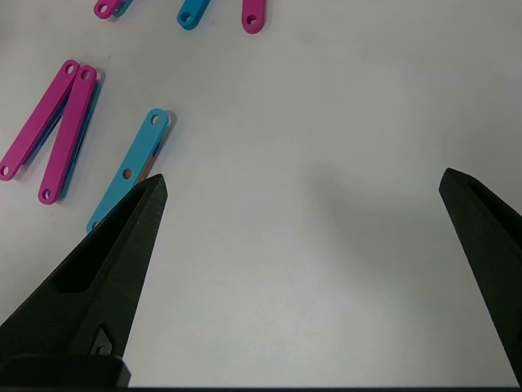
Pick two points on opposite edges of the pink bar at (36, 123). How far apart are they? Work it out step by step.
Physical size ≈ 12.9 cm
Opposite edges: (1, 179), (76, 62)
Size in pixels = sqrt((76 - 1)^2 + (179 - 62)^2) = 139 px
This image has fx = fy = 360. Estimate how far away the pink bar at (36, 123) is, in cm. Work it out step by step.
Depth = focal length * physical size / size in pixels = 360 * 12.9 / 139 = 33.4 cm
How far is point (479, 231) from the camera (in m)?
0.102
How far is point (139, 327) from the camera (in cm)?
28.0
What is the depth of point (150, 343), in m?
0.276
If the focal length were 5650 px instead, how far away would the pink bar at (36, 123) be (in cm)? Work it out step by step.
Depth = focal length * physical size / size in pixels = 5650 * 12.9 / 139 = 524.4 cm
